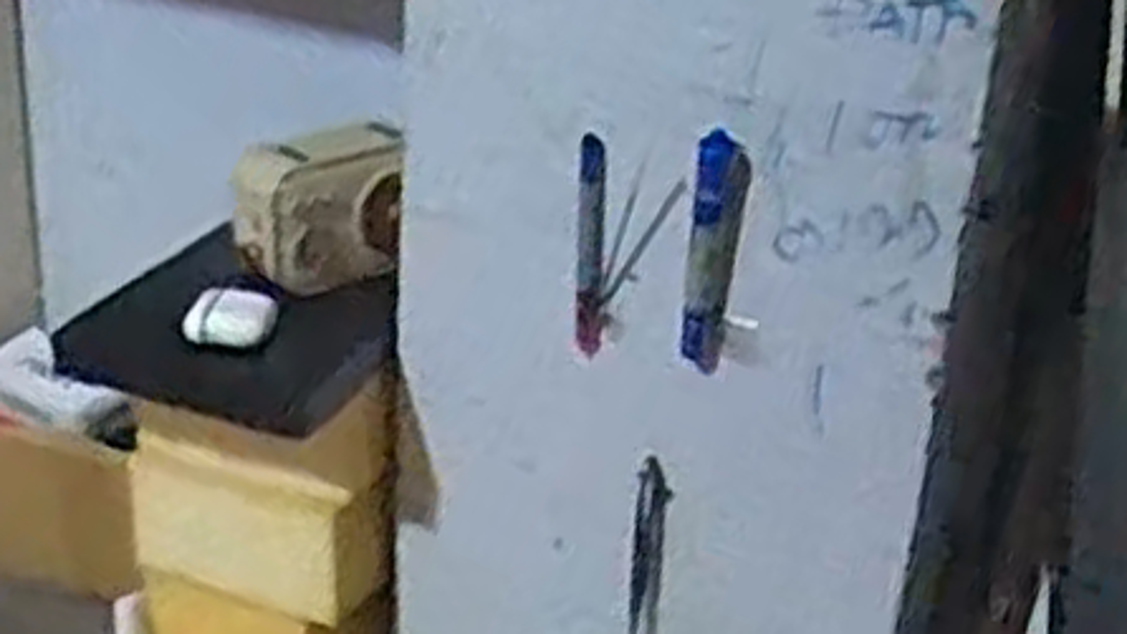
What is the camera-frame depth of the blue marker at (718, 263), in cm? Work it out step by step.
Opposite edges: (728, 131), (704, 373)
True span parallel to the image plane ≈ 13.1 cm
Span in the image = √((728 - 704)² + (373 - 131)²) = 243 px
Focal length ≈ 1690 px
Depth = focal length × true span / span in the image = 1690 × 13.1 / 243 = 91.1 cm
